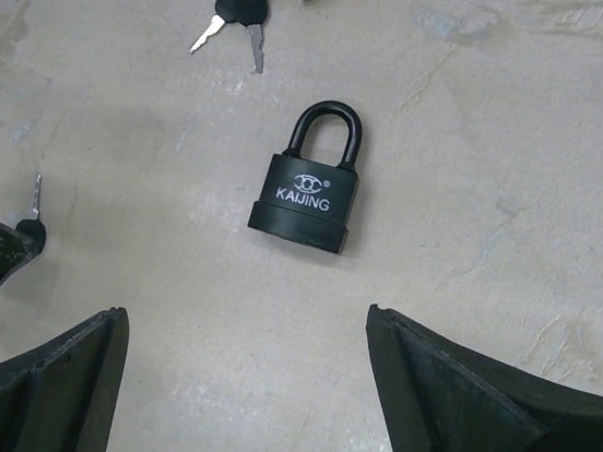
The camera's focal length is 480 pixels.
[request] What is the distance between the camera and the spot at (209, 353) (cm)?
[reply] 30.7 centimeters.
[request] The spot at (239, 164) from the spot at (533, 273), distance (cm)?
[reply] 18.4 centimeters.
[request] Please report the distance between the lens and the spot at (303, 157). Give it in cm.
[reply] 30.3 centimeters.
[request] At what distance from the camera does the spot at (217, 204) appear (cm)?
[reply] 31.2 centimeters.
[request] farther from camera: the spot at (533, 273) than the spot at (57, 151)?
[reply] No.
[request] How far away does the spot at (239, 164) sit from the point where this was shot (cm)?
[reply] 31.1 centimeters.
